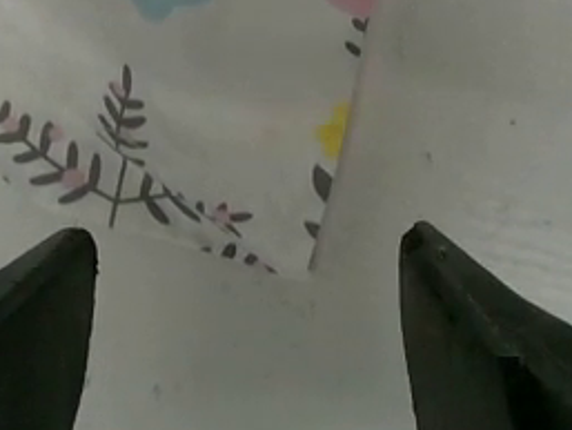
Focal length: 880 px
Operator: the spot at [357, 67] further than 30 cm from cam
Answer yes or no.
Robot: no
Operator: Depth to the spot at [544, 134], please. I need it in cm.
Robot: It's roughly 19.4 cm from the lens.
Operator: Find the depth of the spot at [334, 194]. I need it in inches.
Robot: The depth is 8.5 in.
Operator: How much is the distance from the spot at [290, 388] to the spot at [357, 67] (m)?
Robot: 0.091 m or so.
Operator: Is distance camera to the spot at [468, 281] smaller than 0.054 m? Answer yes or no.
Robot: no
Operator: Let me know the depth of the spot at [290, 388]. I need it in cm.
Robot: Its depth is about 24.2 cm.
